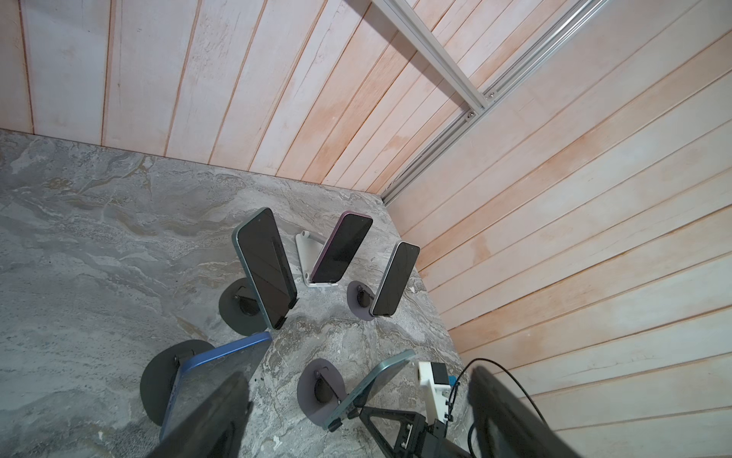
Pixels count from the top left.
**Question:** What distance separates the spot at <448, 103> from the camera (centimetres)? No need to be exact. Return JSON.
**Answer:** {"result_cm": 67}

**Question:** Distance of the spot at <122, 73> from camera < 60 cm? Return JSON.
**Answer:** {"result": true}

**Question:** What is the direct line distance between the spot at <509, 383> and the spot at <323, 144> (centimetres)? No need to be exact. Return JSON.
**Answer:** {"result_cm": 74}

